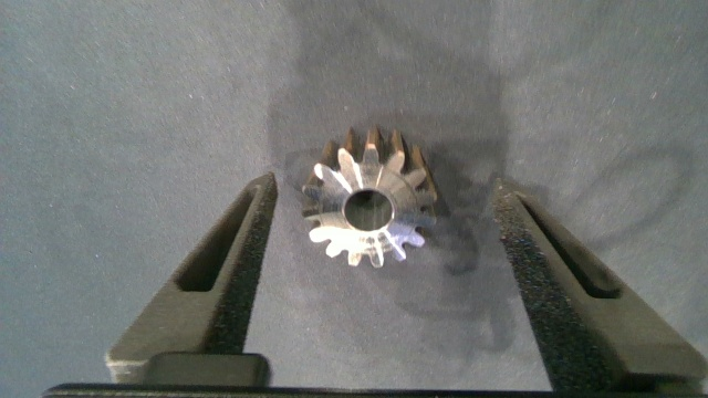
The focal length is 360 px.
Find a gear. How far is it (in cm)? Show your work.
Location: (367, 209)
Edge pixels: (308, 197), (436, 197)
Size in pixels = 436 - 308 = 128 px
Actual size: about 4.0 cm
Depth = focal length * actual size / size in pixels = 360 * 4.0 / 128 = 11.2 cm
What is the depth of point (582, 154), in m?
0.125
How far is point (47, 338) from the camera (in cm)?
17.9
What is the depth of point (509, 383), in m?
0.174
